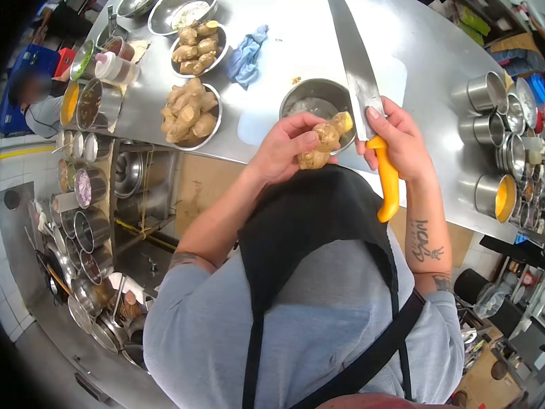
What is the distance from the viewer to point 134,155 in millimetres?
933

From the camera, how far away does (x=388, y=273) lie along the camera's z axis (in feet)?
0.70

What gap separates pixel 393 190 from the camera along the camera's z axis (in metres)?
0.28

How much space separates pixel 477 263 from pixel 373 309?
92.10 inches

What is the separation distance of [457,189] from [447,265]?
1.234 feet

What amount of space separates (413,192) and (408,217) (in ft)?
0.19

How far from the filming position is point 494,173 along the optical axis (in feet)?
1.38

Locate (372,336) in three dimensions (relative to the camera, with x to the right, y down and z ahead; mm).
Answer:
(90, 126, 153)

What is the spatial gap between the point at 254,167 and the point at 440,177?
0.55 metres

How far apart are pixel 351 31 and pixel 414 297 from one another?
35.6 cm

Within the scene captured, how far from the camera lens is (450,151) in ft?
1.47

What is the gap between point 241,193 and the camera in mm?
330

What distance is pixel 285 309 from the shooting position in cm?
17.7

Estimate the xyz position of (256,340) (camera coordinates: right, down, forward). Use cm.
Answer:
(-1.8, 11.9, 15.6)

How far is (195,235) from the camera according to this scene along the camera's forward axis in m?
0.35

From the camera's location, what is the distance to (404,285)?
8.12 inches

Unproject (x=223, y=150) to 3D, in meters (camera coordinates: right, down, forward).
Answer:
(-0.128, -0.139, 0.520)

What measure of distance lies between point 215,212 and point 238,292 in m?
0.18
